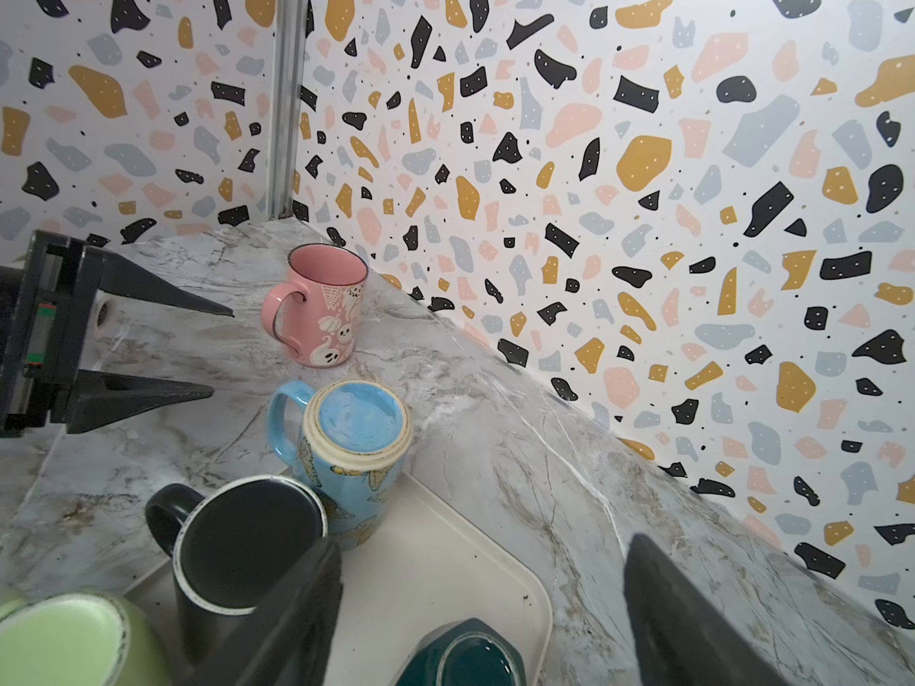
Seen from the wrist camera, if a straight sideways move brings the gripper against the black mug @ (232, 537), which side of the black mug @ (232, 537), left or right, stays untouched? Answer: left
Relative to the blue mug @ (346, 454), is a rightward gripper move in the camera view a move away from or toward it? Answer: away from
